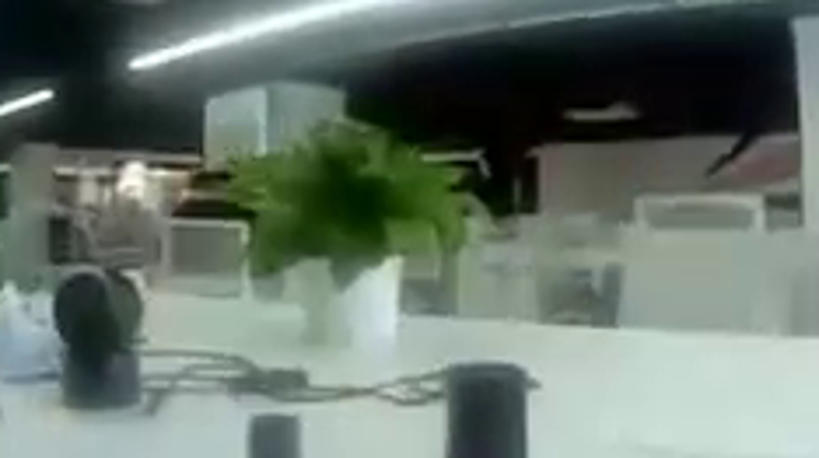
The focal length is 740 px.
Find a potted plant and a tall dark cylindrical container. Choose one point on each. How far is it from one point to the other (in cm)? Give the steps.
Potted plant: at (344, 201), depth ≈ 96.5 cm
Tall dark cylindrical container: at (484, 456), depth ≈ 26.1 cm
Gap in the image plane ≈ 17.9 cm
Depth gap = 96.5 - 26.1 = 70.4 cm
Straight-line distance = √(gap in the image plane² + depth gap²) = √(17.9² + 70.4²) = 72.6 cm
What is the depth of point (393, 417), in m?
0.645
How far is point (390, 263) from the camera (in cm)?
104.0
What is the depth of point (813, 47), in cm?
445.5
